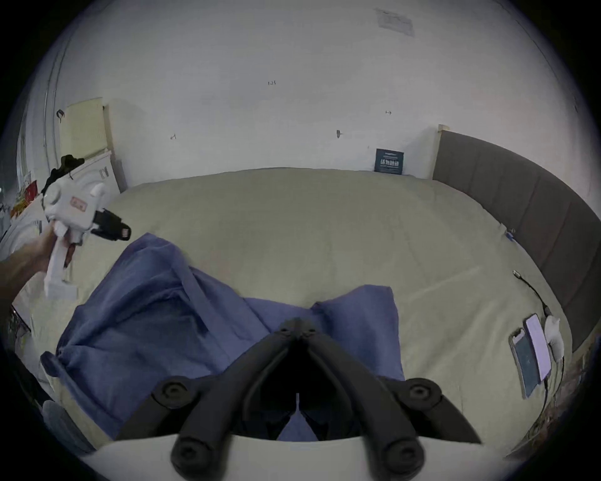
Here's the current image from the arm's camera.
> What distance separates pixel (372, 279) from the camera?
Options: 26.4 centimetres | 50.8 centimetres
26.4 centimetres
> nearer the camera? pixel (282, 202) or pixel (396, 100)
Options: pixel (396, 100) | pixel (282, 202)
pixel (282, 202)
> What depth would a depth sensor at the camera report for pixel (291, 121)?
Options: 78.0 centimetres | 36.1 centimetres | 168.5 centimetres | 364.0 centimetres
78.0 centimetres
> What depth does the camera see pixel (289, 214) at?
Options: 43.1 centimetres | 20.2 centimetres | 9.5 centimetres | 92.1 centimetres
43.1 centimetres
> Pixel (365, 116) and pixel (420, 186): distance?
Options: 72.2 centimetres | 18.4 centimetres | 29.0 centimetres | 45.8 centimetres
45.8 centimetres
> Distance of pixel (365, 116) from the lens?
Options: 73.9 centimetres | 287.3 centimetres | 145.7 centimetres
73.9 centimetres
> Find the depth of pixel (420, 186).
Options: 22.9 centimetres | 38.5 centimetres | 64.7 centimetres
64.7 centimetres
